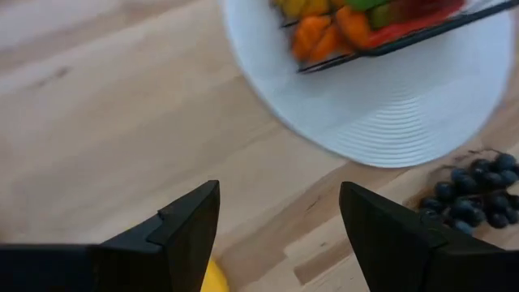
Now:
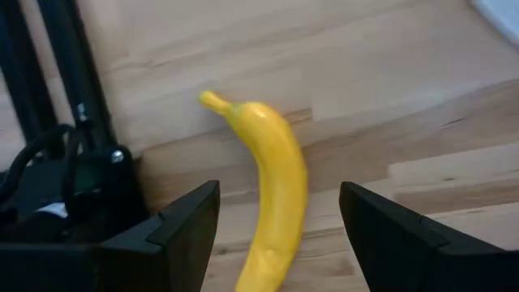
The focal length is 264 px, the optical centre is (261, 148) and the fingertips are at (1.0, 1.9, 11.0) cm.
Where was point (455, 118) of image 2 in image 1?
[311, 202]
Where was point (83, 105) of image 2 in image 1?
out of view
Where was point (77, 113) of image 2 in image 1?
out of view
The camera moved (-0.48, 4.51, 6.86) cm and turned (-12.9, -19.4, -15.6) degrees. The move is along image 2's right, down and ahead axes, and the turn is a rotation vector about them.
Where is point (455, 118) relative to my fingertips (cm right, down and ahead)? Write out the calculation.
In image 1: (311, 202)
Lens distortion: small
With the camera's turn undone = (311, 202) rotated by (12.9, 19.4, 15.6) degrees = (400, 170)
Shift in x = 400 − 455 = -55 px
Pixels from centre = 400 − 261 = 139 px
Depth = (focal length × move right − pixels from centre × move ahead) ÷ shift = (264 × (-0.48) − 139 × 6.86) ÷ (-55) = (-126.72 − 953.54) ÷ (-55) = -1080.26 ÷ (-55) = 19.6 cm
Right of the camera ≈ 14.6 cm
Down from the camera ≈ -2.3 cm
Offset = (right, down, depth) − fingertips = (14.6, -2.3, 19.6) − (1.0, 1.9, 11.0) = (13.6, -4.2, 8.6) cm
Between the fingers? no
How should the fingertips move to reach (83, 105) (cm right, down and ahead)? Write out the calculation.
In image 1: out of view, so can't triangulate
Depth ≈ 21.2 cm
Right of the camera ≈ -14.5 cm
Down from the camera ≈ -3.5 cm
Offset = (right, down, depth) − fingertips = (-14.5, -3.5, 21.2) − (1.0, 1.9, 11.0) = (-15.5, -5.4, 10.2) cm
Between the fingers? no
